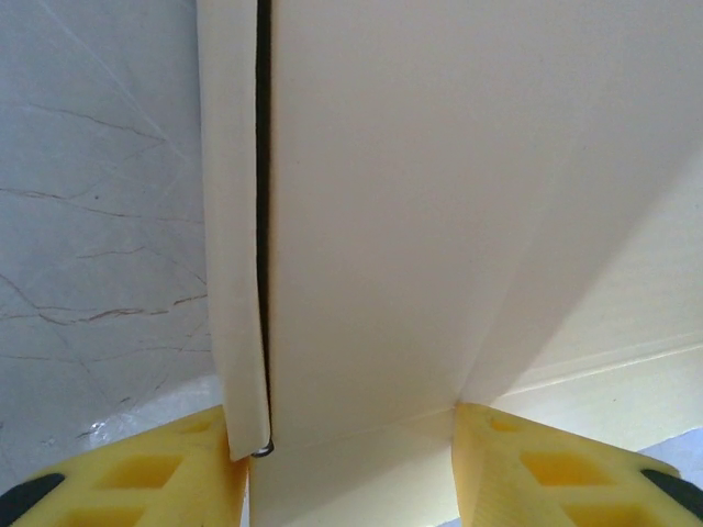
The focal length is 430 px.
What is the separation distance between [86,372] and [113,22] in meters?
0.074

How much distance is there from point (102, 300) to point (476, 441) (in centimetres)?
8.3

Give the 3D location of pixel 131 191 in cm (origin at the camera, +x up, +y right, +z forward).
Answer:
(1.6, -4.6, 9.2)

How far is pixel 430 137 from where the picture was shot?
0.281 feet

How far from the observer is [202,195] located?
9.7cm

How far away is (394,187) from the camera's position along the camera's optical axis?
0.085 metres

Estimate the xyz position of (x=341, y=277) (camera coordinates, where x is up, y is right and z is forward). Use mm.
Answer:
(-2, -1, 84)

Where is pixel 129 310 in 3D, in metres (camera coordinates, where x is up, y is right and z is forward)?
(-0.010, -0.049, 0.097)

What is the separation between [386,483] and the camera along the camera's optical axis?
3.70 inches

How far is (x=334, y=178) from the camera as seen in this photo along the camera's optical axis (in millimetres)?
81

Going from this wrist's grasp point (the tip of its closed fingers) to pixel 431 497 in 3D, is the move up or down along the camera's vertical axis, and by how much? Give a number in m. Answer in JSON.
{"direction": "down", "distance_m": 0.019}

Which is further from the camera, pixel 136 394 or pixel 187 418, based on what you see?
pixel 136 394

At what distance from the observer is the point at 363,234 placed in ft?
0.275

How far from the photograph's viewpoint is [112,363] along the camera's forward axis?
0.324 feet

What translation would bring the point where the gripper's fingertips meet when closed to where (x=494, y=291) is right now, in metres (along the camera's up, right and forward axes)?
(0.029, 0.033, 0.003)

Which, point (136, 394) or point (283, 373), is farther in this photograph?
point (136, 394)

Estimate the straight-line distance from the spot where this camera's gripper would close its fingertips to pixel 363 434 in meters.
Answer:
0.004

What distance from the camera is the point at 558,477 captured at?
71 mm

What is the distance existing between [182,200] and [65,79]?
31 millimetres

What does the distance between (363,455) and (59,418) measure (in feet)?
0.227

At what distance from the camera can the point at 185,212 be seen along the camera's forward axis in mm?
97

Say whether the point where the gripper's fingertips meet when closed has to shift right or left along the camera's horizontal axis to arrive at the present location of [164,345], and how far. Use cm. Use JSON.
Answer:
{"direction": "left", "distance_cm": 4.4}

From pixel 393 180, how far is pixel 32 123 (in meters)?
0.070

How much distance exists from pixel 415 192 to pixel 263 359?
0.044 m
